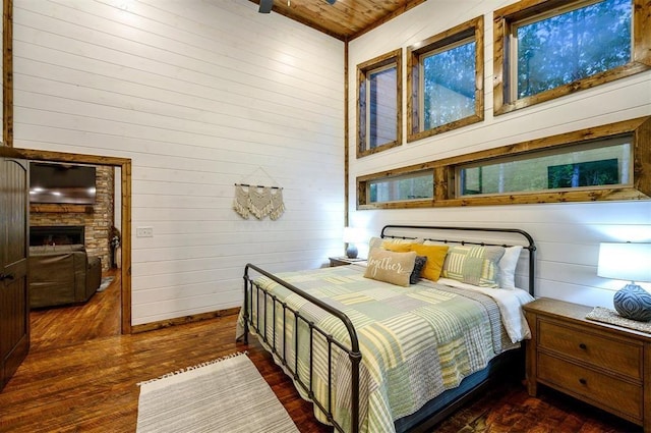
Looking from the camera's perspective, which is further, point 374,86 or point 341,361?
point 374,86

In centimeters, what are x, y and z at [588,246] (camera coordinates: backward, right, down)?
(-245, 227, 26)

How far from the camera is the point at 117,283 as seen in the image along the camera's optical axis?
574 centimetres

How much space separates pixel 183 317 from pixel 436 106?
14.4 ft

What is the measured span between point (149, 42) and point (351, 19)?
119 inches

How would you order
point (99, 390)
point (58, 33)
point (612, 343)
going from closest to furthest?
point (612, 343)
point (99, 390)
point (58, 33)

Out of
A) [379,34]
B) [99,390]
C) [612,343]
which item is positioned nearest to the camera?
[612,343]

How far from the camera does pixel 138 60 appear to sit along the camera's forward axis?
342 centimetres

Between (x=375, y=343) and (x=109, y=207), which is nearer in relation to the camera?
(x=375, y=343)

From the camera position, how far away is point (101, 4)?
3.21 meters

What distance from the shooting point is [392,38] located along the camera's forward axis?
4.36 m

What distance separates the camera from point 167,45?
3582 mm

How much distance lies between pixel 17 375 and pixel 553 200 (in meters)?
5.04

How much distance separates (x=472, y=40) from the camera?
351cm

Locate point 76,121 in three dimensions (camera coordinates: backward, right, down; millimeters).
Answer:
(-3100, -2717, -1034)

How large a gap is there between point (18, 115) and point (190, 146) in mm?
1580

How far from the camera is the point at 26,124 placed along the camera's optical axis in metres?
2.89

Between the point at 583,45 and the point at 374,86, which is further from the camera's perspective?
the point at 374,86

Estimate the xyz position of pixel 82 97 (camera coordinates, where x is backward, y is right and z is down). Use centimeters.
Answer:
(-313, -268, -131)

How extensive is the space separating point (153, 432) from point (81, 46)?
3.84m

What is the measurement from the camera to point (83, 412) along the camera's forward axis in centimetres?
202

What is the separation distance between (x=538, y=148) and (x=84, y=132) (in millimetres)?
4775

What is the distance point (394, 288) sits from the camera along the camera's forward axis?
261 cm
